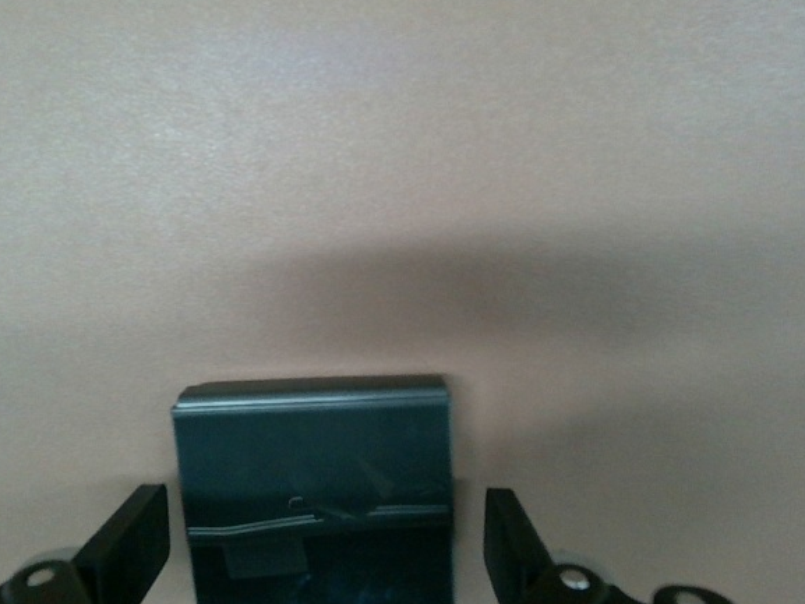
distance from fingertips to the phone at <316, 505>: 2 cm
